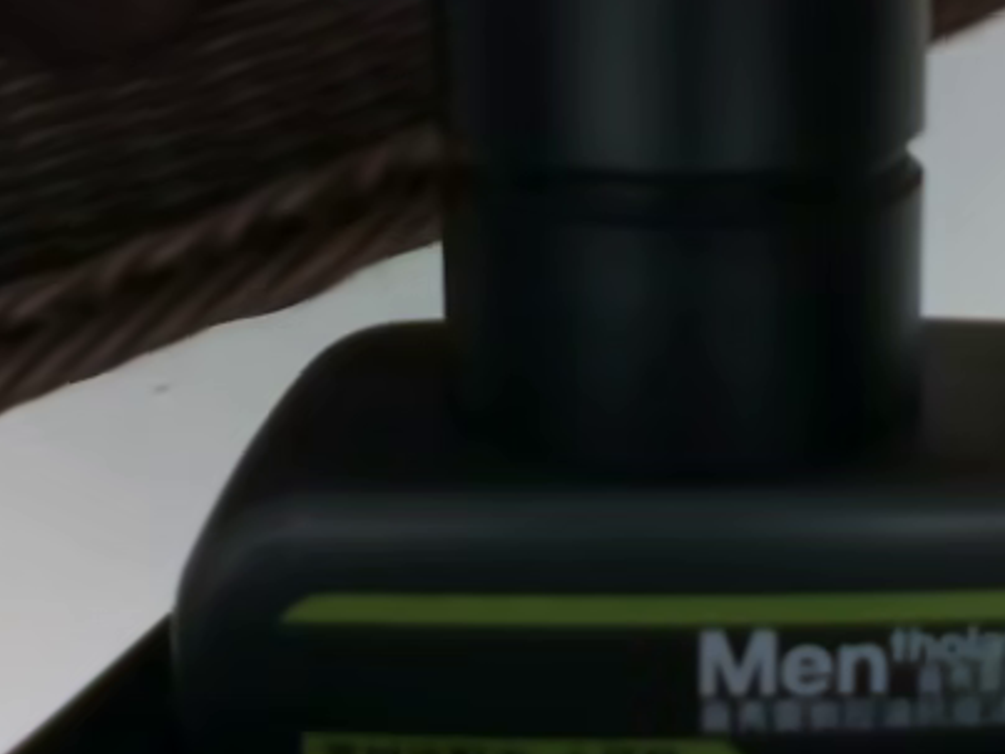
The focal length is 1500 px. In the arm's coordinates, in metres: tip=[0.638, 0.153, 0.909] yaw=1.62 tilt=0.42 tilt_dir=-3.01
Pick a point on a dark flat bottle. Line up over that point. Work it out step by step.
Dark flat bottle: pixel (690, 503)
Where the gripper would land: (682, 632)
Offset right in the picture ≈ 0.001 m
Offset up in the picture ≈ 0.015 m
Picture right, in the arm's axes = (cos(yaw), sin(yaw)) = (cos(1.62), sin(1.62)) = (-0.049, 0.999)
Picture up, in the arm's axes = (-sin(yaw), cos(yaw)) = (-0.999, -0.049)
Move = offset right * picture right + offset up * picture up = 0.001 * (-0.049, 0.999) + 0.015 * (-0.999, -0.049) = (-0.015, 0.000) m
Goal = tip + move = (0.638, 0.153) + (-0.015, 0.000) = (0.623, 0.153) m
Distance to move = sqrt((-0.015)^2 + 0.000^2) = 0.015 m
Lined up before the move (within 0.02 m)? 0.015 < 0.02, so yes
